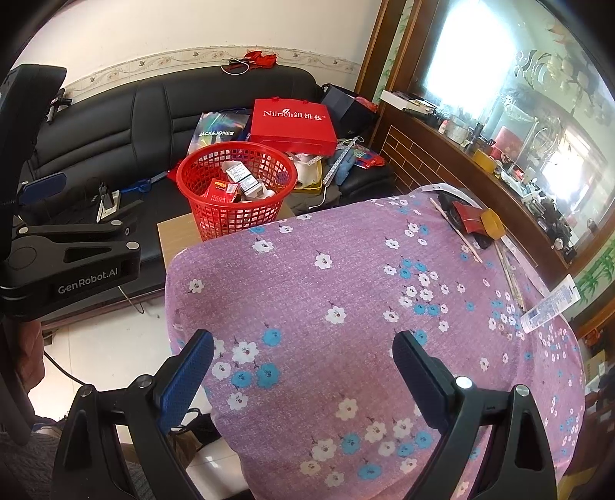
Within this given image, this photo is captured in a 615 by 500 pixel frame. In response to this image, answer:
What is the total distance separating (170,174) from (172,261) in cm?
75.9

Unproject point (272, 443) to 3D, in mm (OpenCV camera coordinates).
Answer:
(-29, 165, 173)

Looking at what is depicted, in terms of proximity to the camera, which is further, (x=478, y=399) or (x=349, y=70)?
(x=349, y=70)

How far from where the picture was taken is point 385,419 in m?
0.208

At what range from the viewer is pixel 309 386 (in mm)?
218

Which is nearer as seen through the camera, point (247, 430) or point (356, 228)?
point (247, 430)

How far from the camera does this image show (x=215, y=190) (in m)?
0.381

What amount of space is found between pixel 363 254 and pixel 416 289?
100mm

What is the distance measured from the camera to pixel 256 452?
0.545ft

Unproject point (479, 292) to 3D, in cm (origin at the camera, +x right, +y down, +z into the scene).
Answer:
(33.9, 5.2, 35.9)

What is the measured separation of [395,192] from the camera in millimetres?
1135

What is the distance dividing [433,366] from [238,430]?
0.622 feet

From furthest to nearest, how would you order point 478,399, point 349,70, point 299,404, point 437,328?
point 349,70 > point 437,328 > point 299,404 > point 478,399

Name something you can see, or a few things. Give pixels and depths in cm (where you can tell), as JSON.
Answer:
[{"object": "tablecloth", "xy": [346, 308], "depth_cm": 28.7}, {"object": "white tube", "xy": [551, 305]}]

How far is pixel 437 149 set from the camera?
82.6 cm

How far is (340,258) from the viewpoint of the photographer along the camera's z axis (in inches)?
13.10

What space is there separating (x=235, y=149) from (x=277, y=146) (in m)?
0.494

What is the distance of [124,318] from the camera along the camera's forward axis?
34.45 inches
